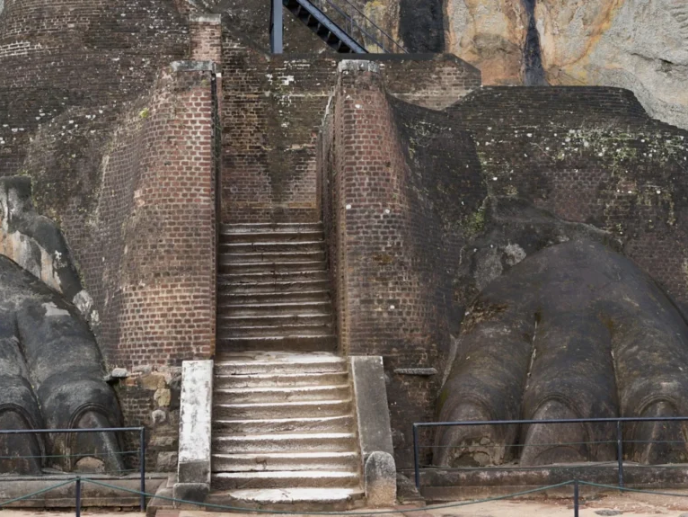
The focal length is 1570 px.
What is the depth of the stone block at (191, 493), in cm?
1650.0
